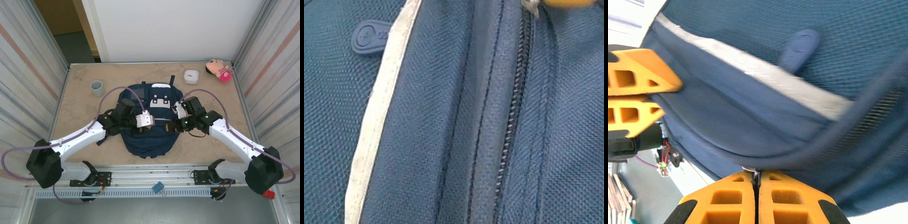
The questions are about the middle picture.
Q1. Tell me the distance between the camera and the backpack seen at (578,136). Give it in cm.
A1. 10.7 cm

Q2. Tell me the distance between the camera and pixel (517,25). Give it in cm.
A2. 10.4 cm

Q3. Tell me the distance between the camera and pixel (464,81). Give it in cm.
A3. 12.1 cm

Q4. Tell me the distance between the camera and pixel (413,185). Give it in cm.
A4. 11.7 cm

